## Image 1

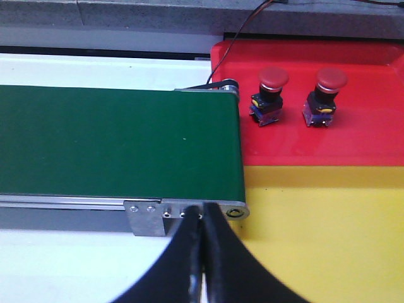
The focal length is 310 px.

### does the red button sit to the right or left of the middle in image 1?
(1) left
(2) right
(2) right

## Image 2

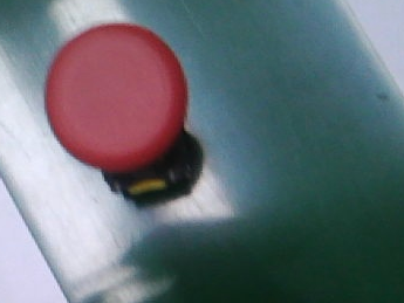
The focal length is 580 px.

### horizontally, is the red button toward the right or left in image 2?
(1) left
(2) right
(1) left

